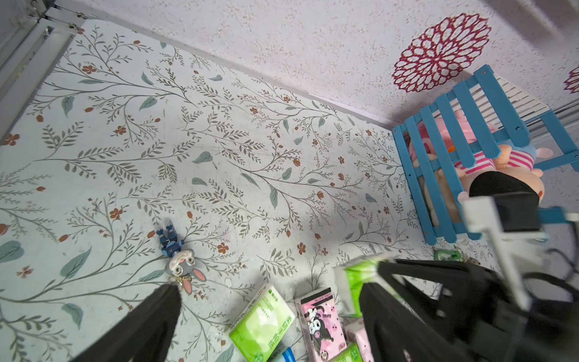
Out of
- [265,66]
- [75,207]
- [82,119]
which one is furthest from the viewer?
[265,66]

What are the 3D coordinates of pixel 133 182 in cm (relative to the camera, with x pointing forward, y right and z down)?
(27.9, -19.5, 0.5)

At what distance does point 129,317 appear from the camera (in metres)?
0.07

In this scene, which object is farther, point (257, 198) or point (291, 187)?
point (291, 187)

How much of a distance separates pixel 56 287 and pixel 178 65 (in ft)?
1.16

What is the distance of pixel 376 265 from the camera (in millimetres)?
253

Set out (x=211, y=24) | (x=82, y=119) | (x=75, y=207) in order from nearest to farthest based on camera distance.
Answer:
(x=75, y=207) → (x=82, y=119) → (x=211, y=24)

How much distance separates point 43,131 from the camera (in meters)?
0.26

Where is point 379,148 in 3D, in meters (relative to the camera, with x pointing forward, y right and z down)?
(0.529, 0.272, -0.075)

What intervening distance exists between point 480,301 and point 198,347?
0.970ft

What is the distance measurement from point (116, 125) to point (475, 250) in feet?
2.71

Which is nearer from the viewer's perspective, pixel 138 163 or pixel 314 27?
pixel 138 163

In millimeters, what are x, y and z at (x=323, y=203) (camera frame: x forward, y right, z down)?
(391, 91, 44)

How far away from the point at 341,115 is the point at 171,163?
0.41 meters

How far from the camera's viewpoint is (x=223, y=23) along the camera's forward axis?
1.308ft

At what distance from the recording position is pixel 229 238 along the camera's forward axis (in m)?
0.30

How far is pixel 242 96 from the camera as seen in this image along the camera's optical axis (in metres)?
0.41

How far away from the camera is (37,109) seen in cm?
26.6

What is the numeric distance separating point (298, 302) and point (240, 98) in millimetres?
356

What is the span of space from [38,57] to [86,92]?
0.09m

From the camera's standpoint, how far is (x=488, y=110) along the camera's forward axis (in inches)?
16.26

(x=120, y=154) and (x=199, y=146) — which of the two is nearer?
(x=120, y=154)

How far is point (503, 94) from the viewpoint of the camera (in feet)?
1.22
